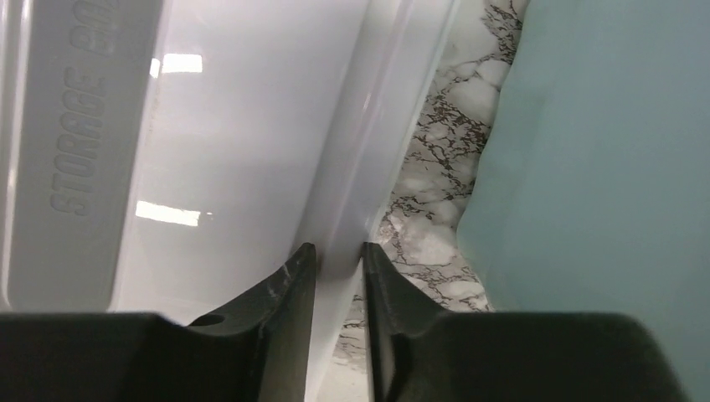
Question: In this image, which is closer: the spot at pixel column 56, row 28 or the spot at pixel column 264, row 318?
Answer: That's the spot at pixel column 264, row 318.

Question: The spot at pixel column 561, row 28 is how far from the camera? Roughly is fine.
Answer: 12cm or so.

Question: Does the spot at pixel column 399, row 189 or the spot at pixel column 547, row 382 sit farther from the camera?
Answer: My answer is the spot at pixel column 399, row 189.

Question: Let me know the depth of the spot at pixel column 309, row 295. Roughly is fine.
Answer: 13cm or so.

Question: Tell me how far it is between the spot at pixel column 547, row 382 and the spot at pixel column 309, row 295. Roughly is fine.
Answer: Looks like 11cm.

